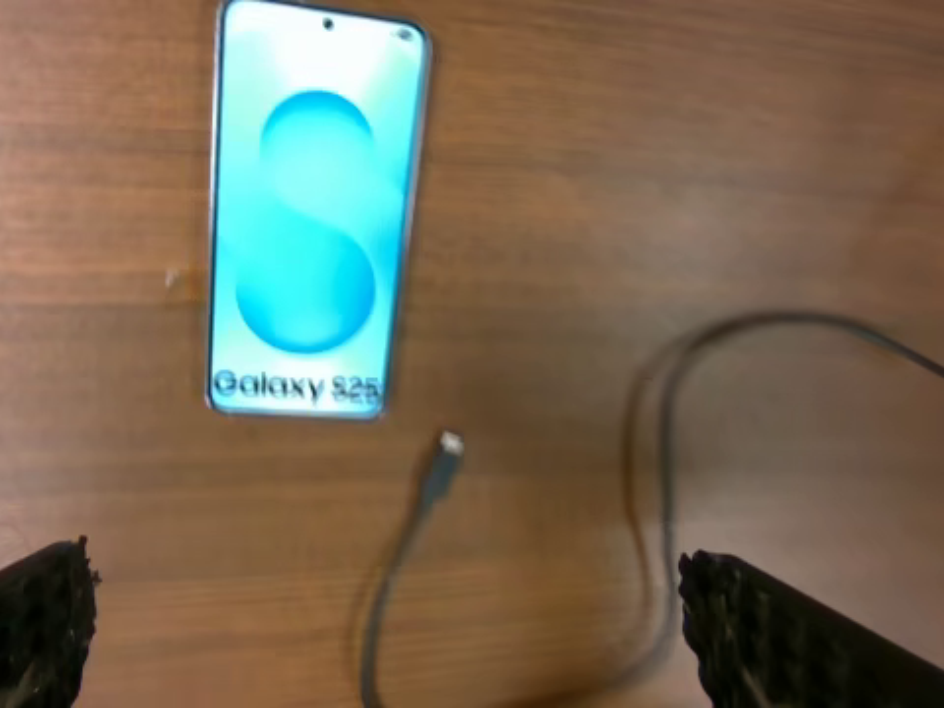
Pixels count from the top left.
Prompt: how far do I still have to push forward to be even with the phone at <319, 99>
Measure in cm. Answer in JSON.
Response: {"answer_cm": 16.7}

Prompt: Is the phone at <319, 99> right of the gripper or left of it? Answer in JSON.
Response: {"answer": "left"}

